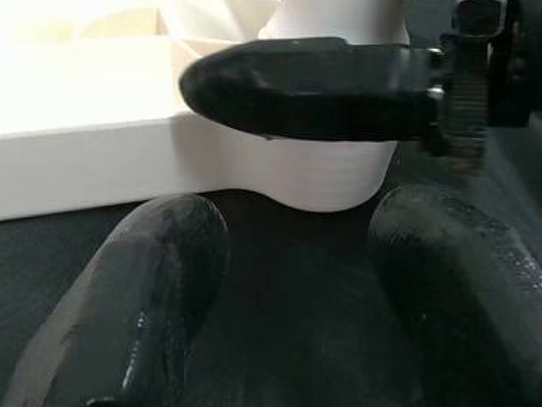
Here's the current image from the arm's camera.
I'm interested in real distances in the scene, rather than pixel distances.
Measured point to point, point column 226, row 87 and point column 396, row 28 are 5.9cm apart.
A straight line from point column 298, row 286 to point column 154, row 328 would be 10.8cm long.
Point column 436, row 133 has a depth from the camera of 13.5cm.
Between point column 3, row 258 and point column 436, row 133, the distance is 12.4cm.
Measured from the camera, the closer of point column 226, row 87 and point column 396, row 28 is point column 226, row 87.
